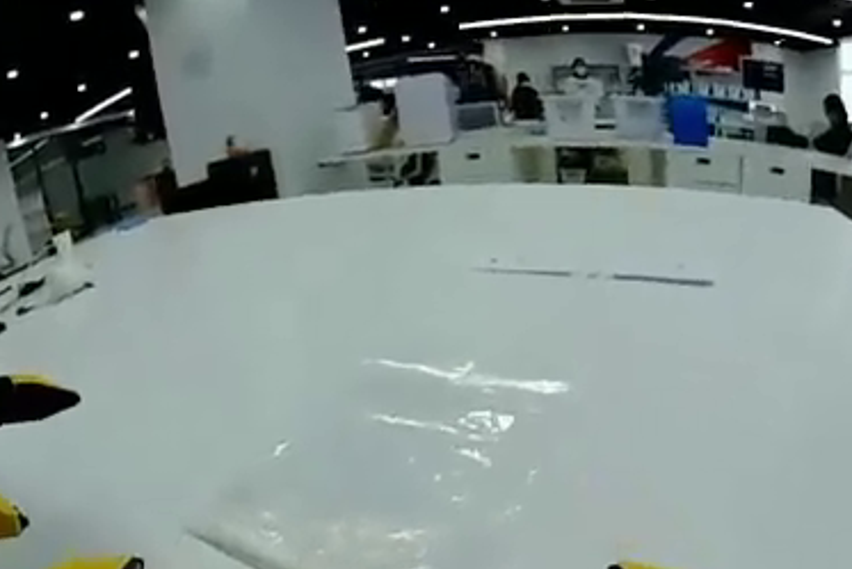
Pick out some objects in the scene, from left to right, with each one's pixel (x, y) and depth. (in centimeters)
white cabinet: [462, 161]; 232.5 cm
white cabinet: [686, 167]; 185.0 cm
blue box: [688, 115]; 182.7 cm

